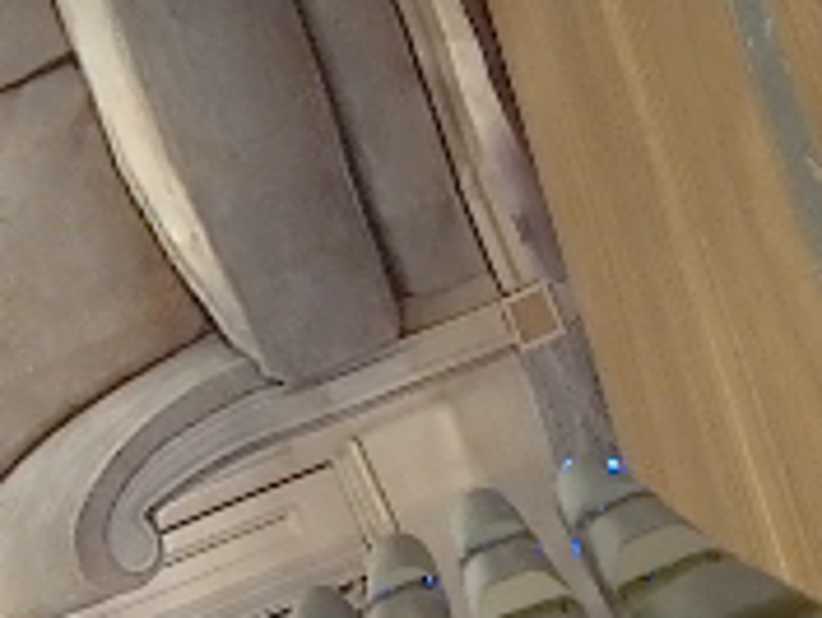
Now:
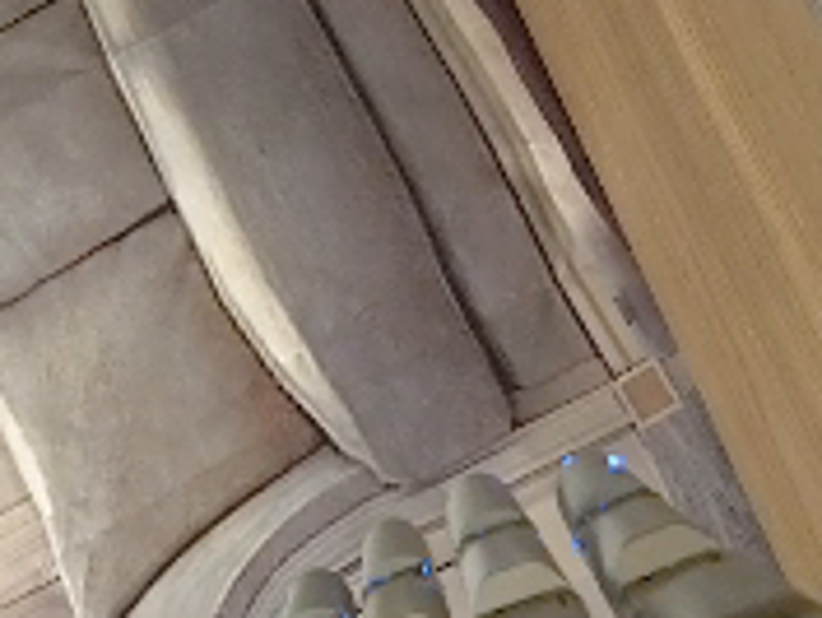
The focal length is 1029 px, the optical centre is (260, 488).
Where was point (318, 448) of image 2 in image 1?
[205, 335]
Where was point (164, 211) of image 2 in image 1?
[65, 63]
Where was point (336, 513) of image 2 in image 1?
[217, 403]
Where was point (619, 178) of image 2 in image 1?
[530, 95]
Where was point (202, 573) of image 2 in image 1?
[77, 450]
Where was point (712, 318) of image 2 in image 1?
[599, 253]
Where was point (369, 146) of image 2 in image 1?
[284, 21]
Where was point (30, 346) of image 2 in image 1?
out of view
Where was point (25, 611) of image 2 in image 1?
out of view
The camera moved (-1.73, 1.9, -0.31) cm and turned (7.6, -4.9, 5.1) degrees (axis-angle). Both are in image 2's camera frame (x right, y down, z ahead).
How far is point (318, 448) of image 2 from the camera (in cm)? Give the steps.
Match in image 1: (205, 335)
Lens distortion: small, but non-square pixels can throw off triangulation
Depth ≈ 55.8 cm
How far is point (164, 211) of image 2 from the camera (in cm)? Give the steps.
Match in image 1: (65, 63)
Lens distortion: small, but non-square pixels can throw off triangulation
Depth ≈ 59.5 cm
